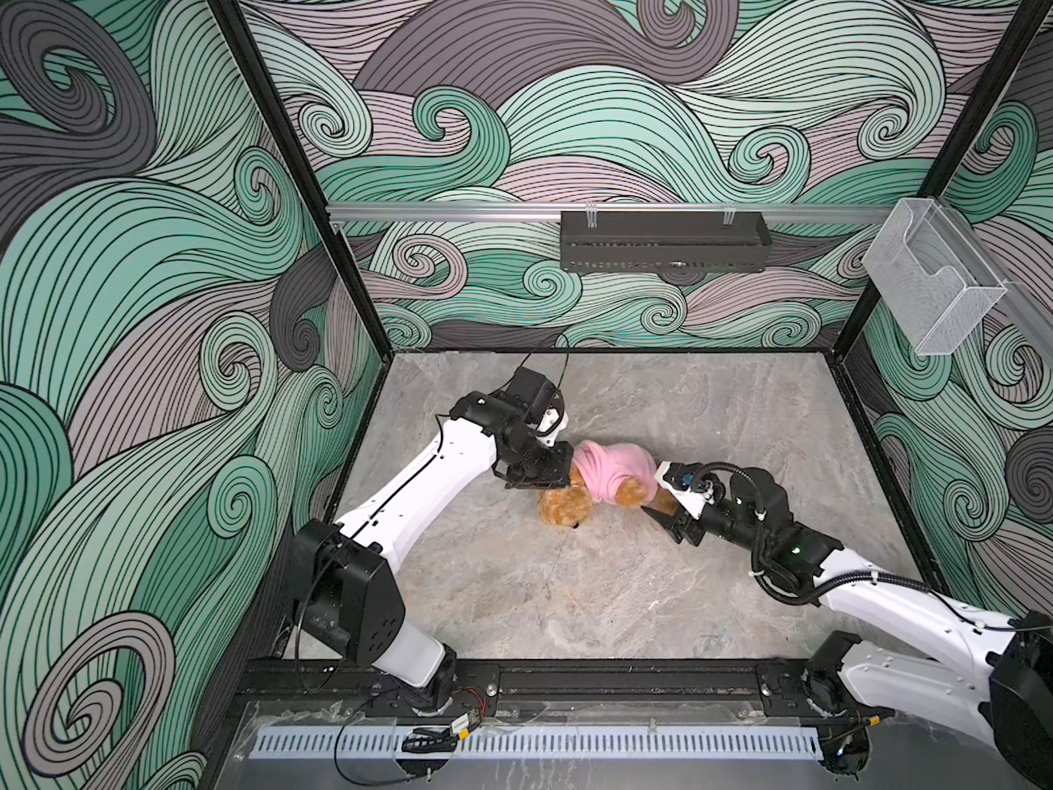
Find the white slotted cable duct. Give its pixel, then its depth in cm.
(801, 742), 70.8 cm
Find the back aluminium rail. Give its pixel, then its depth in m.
(333, 211), 0.963 m
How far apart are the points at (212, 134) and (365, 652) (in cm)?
76.4
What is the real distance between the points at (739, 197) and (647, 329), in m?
0.393
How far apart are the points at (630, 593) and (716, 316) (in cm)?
69.4
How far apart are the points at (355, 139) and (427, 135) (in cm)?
13.2
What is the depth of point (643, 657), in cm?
78.3
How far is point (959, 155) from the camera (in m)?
0.868
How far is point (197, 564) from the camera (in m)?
0.685
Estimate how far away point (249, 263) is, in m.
0.789
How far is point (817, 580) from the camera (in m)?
0.564
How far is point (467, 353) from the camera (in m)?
1.238
